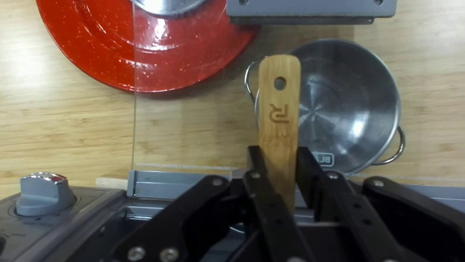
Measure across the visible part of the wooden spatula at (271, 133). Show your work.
Physical span ≈ 2.4 cm
Edge pixels: (258, 133), (297, 133)
Span in the image = 297 - 258 = 39 px
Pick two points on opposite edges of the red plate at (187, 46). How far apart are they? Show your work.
Physical span ≈ 19.5 cm
Edge pixels: (58, 46), (246, 46)
Span in the image = 246 - 58 = 188 px
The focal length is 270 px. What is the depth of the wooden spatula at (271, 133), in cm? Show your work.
Distance from the camera = focal length × physical span / span in the image = 270 × 2.4 / 39 = 16.6 cm
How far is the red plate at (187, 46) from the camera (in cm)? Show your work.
Distance from the camera = focal length × physical span / span in the image = 270 × 19.5 / 188 = 28.0 cm
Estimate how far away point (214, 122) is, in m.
0.288
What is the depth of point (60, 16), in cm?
28.0
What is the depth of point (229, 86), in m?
0.285
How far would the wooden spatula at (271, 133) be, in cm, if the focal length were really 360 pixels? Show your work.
Distance from the camera = focal length × physical span / span in the image = 360 × 2.4 / 39 = 22.2 cm
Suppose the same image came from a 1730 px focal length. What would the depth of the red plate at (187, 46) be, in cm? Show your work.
Distance from the camera = focal length × physical span / span in the image = 1730 × 19.5 / 188 = 179.4 cm
